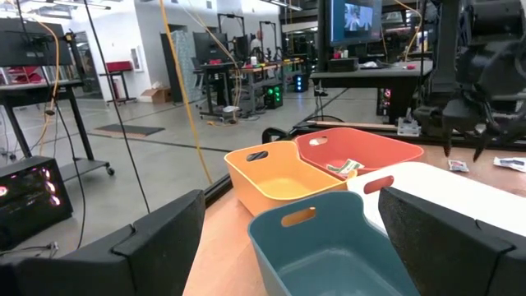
Question: How much more must the gripper move forward for its fingers to be level with the orange bin @ [274, 179]?
Answer: about 39.4 cm

Question: I need to center on the teal bin @ [325, 255]. Shift left or right?
Answer: right

Question: Forward gap along the tool axis between gripper tips and the teal bin @ [325, 255]?
Answer: about 17.6 cm

